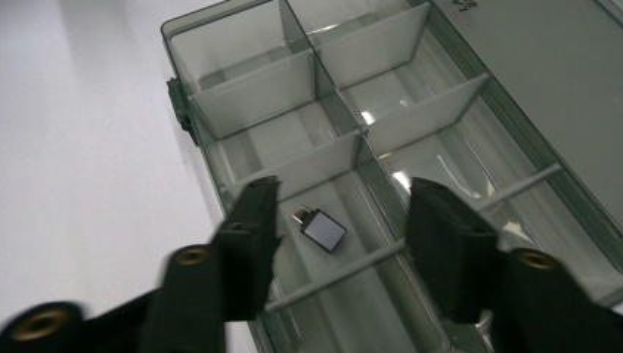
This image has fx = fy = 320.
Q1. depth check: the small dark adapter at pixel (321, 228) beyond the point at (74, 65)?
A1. Nope.

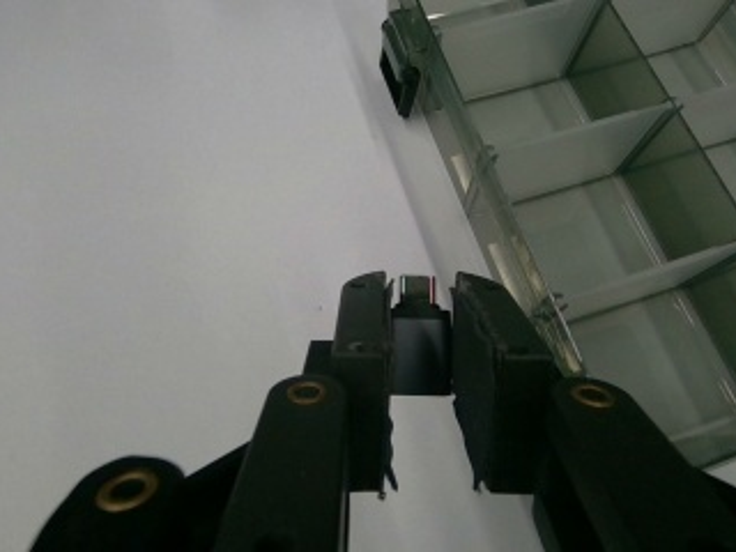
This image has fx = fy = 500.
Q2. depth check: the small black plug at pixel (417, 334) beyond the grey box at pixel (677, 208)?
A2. Nope.

